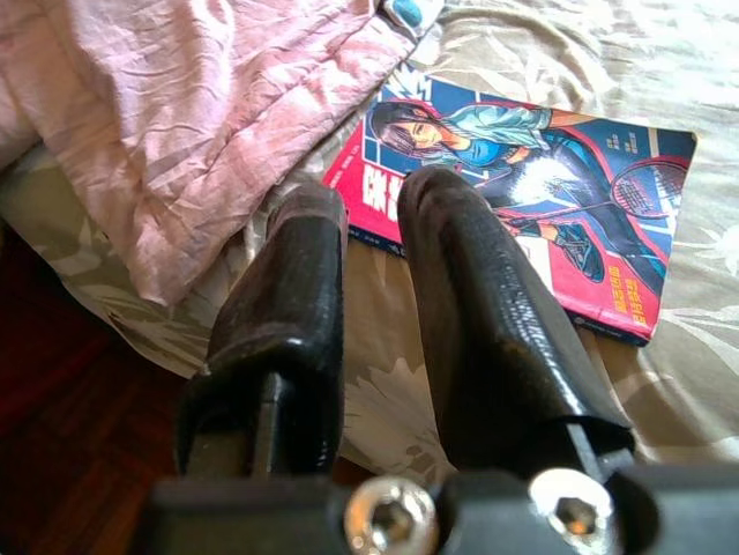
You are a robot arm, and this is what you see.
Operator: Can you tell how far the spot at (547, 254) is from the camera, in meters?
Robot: ~0.269 meters
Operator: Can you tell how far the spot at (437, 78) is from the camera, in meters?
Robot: ~0.372 meters
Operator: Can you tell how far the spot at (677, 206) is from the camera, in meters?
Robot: ~0.279 meters
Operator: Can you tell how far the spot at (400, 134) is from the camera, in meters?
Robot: ~0.322 meters
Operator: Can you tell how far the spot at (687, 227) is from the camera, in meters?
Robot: ~0.289 meters
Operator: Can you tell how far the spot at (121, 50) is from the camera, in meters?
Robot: ~0.317 meters
